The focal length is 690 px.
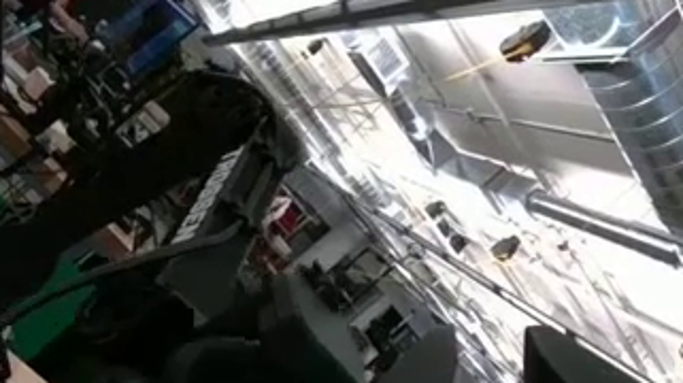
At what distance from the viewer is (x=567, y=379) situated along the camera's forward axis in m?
0.080

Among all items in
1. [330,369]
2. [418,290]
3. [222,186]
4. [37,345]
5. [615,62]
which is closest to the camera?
[330,369]

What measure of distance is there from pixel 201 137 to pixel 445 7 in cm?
233.4

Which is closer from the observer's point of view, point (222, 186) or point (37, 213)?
point (222, 186)

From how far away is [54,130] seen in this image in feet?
6.565

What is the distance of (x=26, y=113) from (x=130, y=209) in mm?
1437

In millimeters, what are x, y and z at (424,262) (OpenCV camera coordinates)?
(634, 540, 5155)

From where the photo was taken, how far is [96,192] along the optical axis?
2.041 ft

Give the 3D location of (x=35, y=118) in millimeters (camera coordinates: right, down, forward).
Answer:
(-785, -185, 1891)

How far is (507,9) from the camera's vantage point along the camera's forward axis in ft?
7.970

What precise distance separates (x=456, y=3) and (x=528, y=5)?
0.423 metres

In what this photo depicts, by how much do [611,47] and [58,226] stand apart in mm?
2367

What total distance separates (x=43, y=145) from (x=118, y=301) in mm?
1618

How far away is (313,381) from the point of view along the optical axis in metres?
0.292

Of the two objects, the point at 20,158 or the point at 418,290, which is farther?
the point at 418,290

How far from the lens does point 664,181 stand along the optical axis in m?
2.778

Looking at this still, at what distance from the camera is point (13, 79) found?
2.006 m

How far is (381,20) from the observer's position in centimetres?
331.5

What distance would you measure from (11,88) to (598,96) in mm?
2102

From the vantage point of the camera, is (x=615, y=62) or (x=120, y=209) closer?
(x=120, y=209)

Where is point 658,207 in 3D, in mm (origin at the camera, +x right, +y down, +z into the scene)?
(1395, 69, 2917)

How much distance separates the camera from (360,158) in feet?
17.319

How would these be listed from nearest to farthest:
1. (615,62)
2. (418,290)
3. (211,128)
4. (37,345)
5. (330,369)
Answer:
(330,369)
(211,128)
(37,345)
(615,62)
(418,290)
